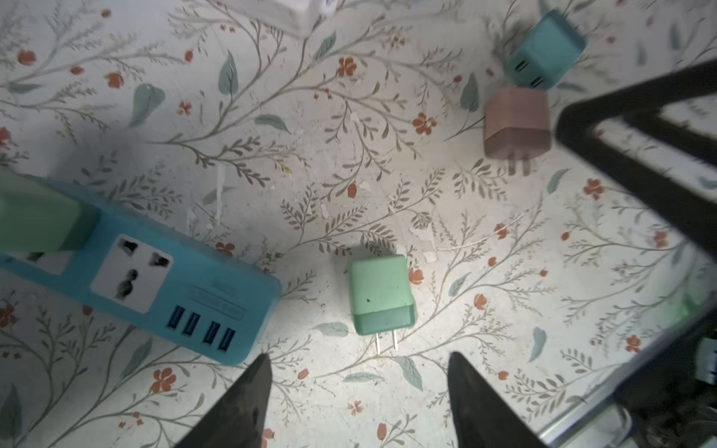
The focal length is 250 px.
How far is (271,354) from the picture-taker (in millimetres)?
180

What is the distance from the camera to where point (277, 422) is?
0.177 metres

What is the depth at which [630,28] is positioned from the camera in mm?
241

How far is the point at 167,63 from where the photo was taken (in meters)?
0.185

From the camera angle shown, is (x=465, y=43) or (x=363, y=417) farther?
(x=465, y=43)

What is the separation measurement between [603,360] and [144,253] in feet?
1.152

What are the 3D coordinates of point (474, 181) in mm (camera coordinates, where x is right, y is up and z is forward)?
(96, 33, 210)

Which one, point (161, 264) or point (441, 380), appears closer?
point (161, 264)

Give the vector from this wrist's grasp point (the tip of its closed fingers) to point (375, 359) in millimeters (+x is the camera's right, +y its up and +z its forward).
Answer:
(13, -44, 95)

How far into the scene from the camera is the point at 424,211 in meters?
0.202

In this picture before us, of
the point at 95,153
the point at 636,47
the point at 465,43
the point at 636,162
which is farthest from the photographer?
the point at 636,47

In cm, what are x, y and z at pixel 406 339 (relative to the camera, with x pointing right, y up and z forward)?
(3.7, -8.2, 19.3)

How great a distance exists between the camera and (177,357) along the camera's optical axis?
17.2cm

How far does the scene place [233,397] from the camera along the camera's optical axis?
0.236 feet

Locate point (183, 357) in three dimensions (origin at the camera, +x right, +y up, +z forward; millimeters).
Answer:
(-120, -86, 172)

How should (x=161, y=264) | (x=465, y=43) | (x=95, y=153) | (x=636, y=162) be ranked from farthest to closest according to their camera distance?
(x=465, y=43), (x=95, y=153), (x=161, y=264), (x=636, y=162)

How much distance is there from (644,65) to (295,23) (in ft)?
1.065

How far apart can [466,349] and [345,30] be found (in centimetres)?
25.8

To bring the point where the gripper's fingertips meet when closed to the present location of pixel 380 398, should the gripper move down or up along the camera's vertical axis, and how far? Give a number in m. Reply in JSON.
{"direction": "down", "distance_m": 0.070}

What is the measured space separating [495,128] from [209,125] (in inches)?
8.56

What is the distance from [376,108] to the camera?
0.666 ft

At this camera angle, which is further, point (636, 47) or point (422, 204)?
point (636, 47)

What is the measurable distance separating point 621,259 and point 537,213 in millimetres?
88

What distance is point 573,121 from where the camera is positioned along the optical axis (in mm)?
113

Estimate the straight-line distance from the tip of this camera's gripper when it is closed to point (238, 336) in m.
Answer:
0.091

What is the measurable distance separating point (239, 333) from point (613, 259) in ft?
1.001

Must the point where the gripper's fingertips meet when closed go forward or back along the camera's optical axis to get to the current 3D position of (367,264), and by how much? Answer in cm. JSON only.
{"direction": "forward", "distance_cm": 7.2}
